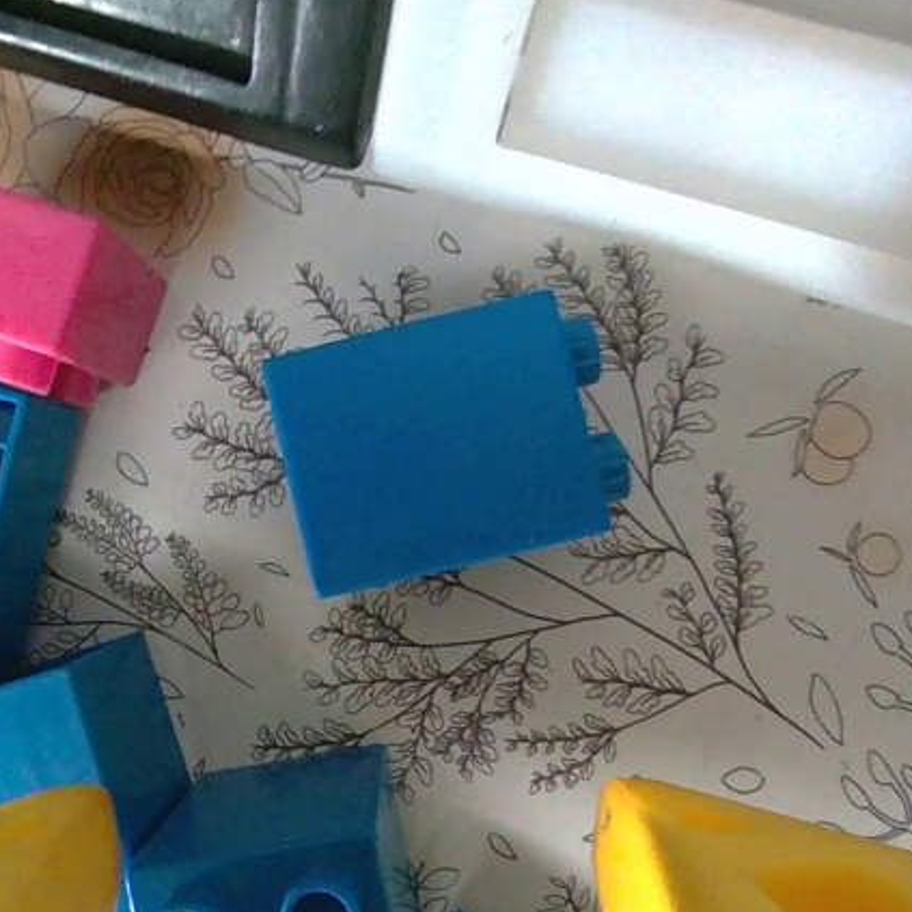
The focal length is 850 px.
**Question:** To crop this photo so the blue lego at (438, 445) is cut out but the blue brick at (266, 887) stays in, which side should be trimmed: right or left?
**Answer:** Right.

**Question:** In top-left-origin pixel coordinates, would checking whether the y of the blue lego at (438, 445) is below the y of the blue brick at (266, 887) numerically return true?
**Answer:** Yes.

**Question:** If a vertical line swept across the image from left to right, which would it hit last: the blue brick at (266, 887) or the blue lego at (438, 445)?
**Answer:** The blue lego.

